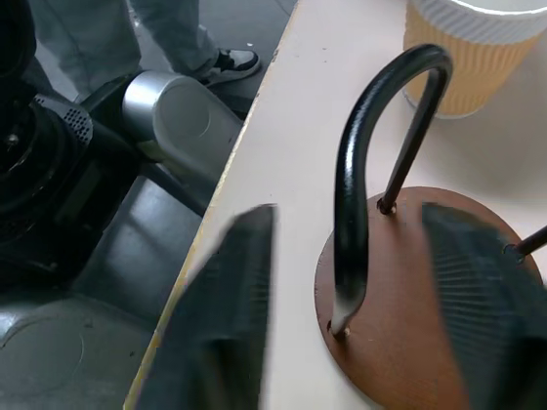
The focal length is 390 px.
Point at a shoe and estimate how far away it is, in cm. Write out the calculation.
Location: (232, 65)
Edges: (223, 49), (230, 80)
Apparent size = √((230 − 223)² + (80 − 49)²) = 32 px
True size ≈ 9.4 cm
Depth = focal length × true size / apparent size = 390 × 9.4 / 32 = 114.6 cm
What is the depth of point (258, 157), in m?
0.220
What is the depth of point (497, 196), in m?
0.204
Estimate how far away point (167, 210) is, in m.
1.084
